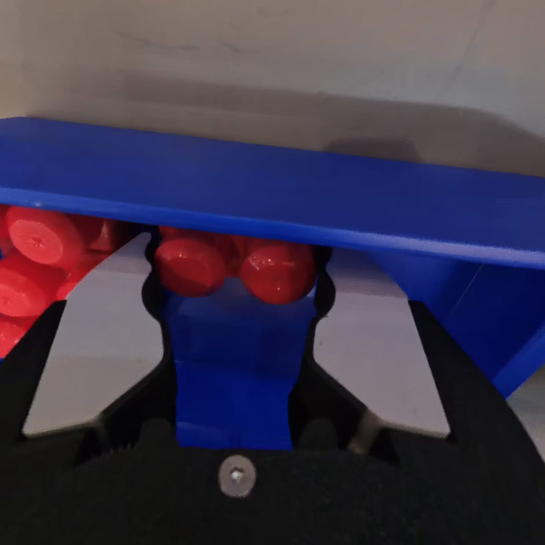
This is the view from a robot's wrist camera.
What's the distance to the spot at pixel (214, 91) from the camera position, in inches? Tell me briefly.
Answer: Looks like 5.6 inches.
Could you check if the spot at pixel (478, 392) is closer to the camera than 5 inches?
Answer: Yep.
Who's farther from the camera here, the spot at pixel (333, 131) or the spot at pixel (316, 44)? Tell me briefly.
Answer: That would be the spot at pixel (333, 131).
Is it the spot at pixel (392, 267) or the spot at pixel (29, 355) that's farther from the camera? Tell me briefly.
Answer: The spot at pixel (392, 267) lies farther out.
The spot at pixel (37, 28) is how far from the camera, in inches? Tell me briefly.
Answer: I'd estimate 4.9 inches.
